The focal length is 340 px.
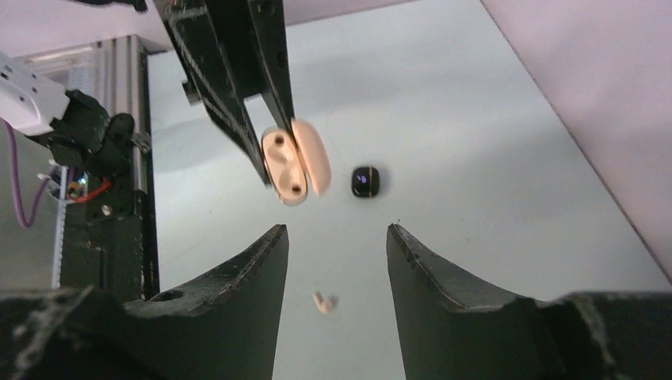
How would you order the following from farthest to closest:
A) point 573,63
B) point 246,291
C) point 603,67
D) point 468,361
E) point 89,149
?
point 573,63
point 603,67
point 89,149
point 246,291
point 468,361

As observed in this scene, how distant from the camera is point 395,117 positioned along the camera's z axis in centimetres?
60.6

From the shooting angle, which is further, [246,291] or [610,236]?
[610,236]

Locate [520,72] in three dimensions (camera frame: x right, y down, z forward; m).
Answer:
(0.346, -0.227, 0.646)

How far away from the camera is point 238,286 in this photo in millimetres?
80

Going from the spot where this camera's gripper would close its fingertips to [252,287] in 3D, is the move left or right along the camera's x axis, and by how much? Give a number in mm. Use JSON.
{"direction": "left", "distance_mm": 21}

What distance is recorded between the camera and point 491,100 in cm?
61.9

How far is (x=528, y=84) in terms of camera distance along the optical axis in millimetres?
633

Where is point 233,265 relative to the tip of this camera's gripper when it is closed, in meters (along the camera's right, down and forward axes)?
(-0.030, 0.004, -0.053)

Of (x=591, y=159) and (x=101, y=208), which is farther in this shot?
(x=591, y=159)

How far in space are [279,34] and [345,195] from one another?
0.350 m

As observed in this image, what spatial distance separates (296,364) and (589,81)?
0.611 meters

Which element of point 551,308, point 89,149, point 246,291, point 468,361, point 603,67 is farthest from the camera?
point 603,67

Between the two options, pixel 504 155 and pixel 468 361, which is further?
pixel 504 155

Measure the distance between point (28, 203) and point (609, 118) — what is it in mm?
920

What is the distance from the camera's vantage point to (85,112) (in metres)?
0.454

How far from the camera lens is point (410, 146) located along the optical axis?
58.1 centimetres

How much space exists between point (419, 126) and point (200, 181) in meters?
0.383

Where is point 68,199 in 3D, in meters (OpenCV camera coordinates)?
(-0.434, 0.012, 0.542)

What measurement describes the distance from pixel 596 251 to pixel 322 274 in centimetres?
40.6

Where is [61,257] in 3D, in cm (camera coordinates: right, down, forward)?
(-41.5, 9.9, 50.5)

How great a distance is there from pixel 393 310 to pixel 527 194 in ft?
0.936

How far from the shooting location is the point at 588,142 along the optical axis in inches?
22.15

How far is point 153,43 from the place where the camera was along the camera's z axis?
2.363 ft

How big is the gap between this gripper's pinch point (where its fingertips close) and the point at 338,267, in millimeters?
358

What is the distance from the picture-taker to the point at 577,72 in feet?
1.810

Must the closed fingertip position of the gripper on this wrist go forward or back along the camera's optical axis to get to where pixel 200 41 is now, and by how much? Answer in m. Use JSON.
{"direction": "forward", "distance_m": 0.046}
